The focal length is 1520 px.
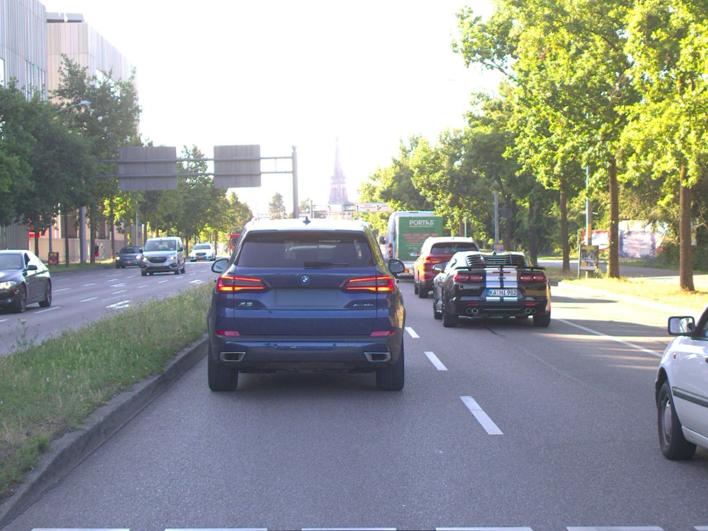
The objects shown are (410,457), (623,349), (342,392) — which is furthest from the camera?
(623,349)

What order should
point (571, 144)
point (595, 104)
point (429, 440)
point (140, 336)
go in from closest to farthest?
point (429, 440) < point (140, 336) < point (595, 104) < point (571, 144)

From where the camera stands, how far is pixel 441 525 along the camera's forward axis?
26.9 feet

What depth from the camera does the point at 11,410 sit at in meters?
11.4

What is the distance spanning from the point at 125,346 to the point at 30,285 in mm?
17774

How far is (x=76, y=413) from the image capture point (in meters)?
11.5

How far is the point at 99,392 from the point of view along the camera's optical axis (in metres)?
12.9

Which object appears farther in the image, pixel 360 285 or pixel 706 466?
pixel 360 285

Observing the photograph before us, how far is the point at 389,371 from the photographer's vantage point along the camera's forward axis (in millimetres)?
14035

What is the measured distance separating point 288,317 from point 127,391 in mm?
1615

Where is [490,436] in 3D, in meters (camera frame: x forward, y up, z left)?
(11.96, -1.34, -1.08)

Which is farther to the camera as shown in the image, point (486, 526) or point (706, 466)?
point (706, 466)

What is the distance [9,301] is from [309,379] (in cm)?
2124

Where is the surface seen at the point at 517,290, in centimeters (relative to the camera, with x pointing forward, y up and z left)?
(2545, -43, -275)

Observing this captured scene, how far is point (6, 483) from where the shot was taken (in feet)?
28.4

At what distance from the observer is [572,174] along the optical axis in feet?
188

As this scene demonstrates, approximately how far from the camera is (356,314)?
551 inches

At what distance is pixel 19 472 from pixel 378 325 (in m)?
5.51

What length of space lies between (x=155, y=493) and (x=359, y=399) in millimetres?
5625

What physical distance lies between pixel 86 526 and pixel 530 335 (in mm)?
16882

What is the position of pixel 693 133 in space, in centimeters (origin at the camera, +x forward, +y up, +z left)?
(3098, 268, -694)

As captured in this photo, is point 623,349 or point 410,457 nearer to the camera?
point 410,457

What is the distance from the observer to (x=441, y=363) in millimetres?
19056
